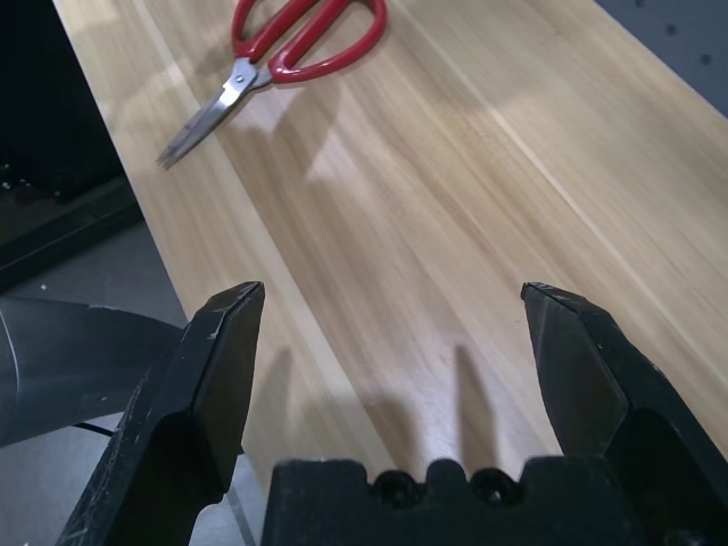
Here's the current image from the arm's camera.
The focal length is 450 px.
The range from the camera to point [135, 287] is 88 cm.
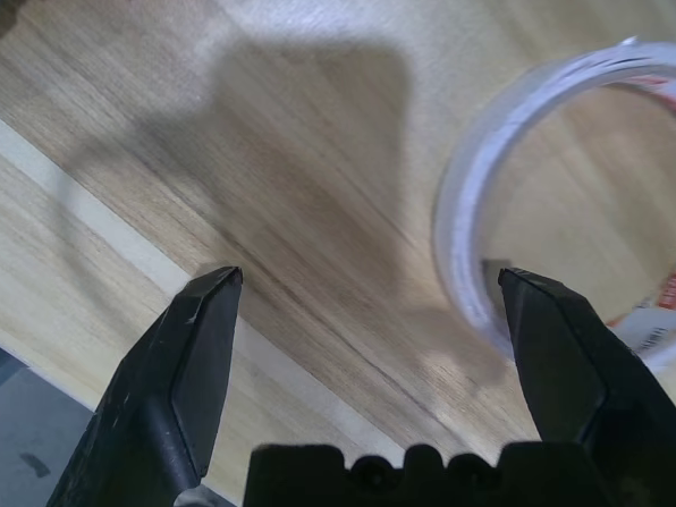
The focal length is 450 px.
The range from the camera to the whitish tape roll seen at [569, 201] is 12 cm.
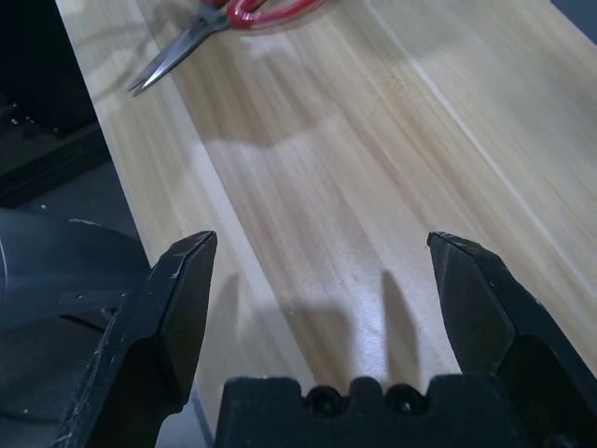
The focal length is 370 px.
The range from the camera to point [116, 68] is 25 cm.
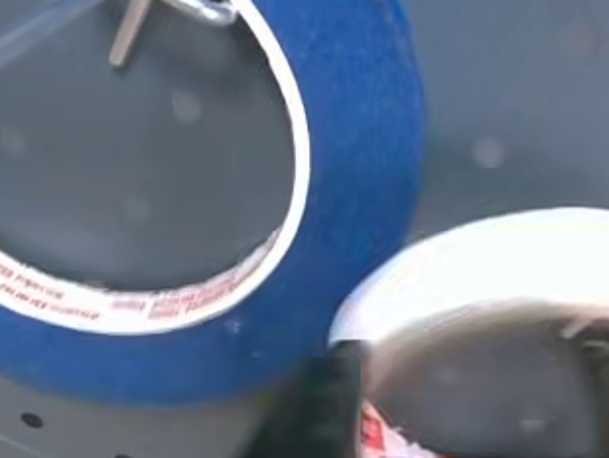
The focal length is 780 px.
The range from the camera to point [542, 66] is 14 cm.
